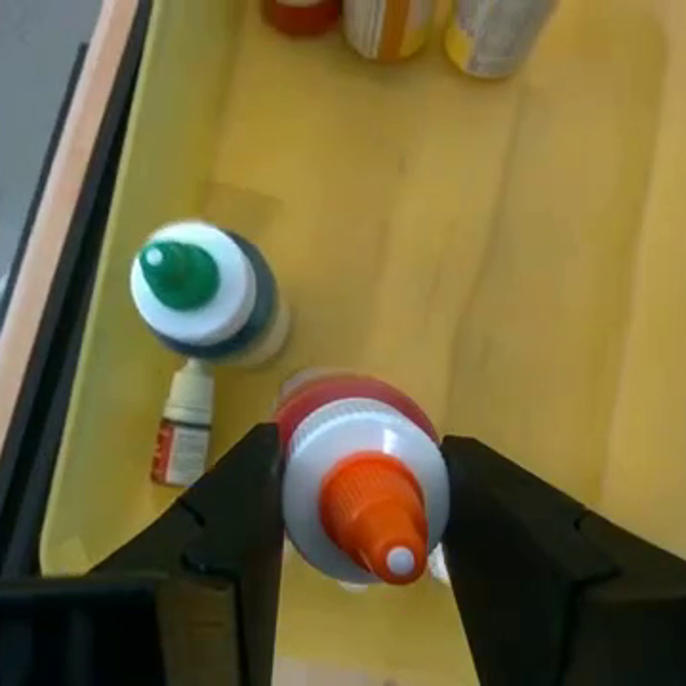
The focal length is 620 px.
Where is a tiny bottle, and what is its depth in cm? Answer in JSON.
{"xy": [181, 446], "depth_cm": 21.5}
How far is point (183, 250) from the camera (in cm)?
13.2
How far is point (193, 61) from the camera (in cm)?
21.8
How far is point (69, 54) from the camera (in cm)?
112.9
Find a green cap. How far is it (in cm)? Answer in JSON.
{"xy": [178, 263], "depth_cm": 13.0}
